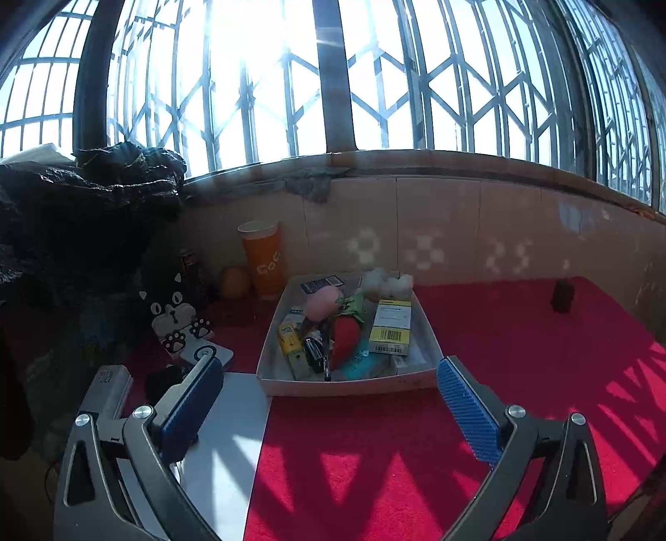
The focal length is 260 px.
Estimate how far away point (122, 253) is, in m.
0.358
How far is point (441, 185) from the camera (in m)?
0.482
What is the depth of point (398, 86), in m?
0.551
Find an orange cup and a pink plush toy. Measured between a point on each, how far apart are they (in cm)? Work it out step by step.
Orange cup: at (260, 235), depth ~ 48.1 cm
Pink plush toy: at (322, 305), depth ~ 42.3 cm
Difference across the image ~ 17.8 cm
Depth difference = 48.1 - 42.3 = 5.8 cm
Straight-line distance = sqrt(difference across the image**2 + depth difference**2) = sqrt(17.8**2 + 5.8**2) = 18.7 cm
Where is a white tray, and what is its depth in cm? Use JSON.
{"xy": [276, 380], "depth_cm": 30.3}
